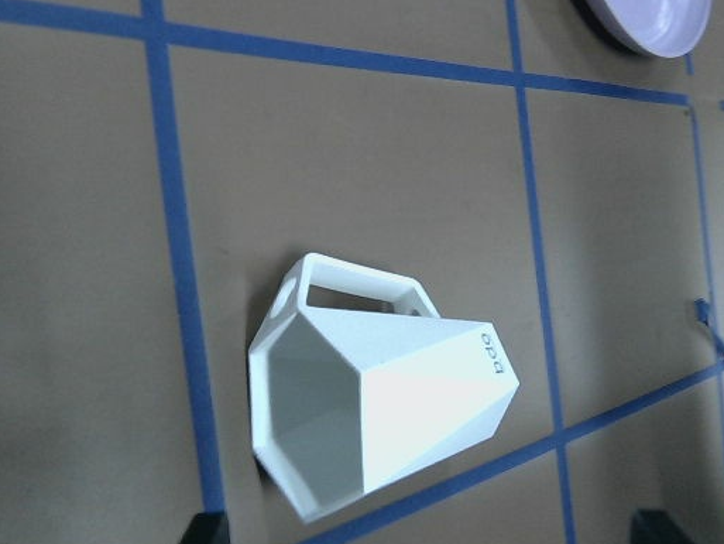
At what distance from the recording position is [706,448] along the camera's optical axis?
55.1 centimetres

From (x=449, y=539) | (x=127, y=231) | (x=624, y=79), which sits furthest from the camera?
(x=624, y=79)

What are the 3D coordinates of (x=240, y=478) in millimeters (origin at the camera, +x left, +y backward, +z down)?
(53, -286, 90)

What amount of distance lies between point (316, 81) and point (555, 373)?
0.24 m

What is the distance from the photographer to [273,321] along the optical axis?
0.915ft

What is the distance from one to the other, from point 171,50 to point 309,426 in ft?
0.55

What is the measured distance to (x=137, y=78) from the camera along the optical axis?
0.888ft

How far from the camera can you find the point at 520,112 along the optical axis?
421mm

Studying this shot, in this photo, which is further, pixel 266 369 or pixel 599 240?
pixel 599 240

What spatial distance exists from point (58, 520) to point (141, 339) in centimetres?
7.2

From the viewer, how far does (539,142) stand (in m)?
0.43

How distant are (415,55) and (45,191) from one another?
21.1 cm

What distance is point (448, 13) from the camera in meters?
0.39

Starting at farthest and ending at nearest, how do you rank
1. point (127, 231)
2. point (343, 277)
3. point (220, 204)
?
point (343, 277), point (220, 204), point (127, 231)

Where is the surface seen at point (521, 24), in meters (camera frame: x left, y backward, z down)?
(-0.105, -0.427, -0.162)

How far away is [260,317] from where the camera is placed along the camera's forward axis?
29.7cm

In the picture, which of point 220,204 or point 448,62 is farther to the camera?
point 448,62

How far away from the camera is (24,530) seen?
234 millimetres

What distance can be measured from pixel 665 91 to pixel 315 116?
1.187ft

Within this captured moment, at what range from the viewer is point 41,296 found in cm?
24.3

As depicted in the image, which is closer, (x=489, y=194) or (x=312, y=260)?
(x=312, y=260)

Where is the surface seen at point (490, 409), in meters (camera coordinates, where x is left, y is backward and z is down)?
(-0.058, -0.290, 0.061)

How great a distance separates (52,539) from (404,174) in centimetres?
23.4
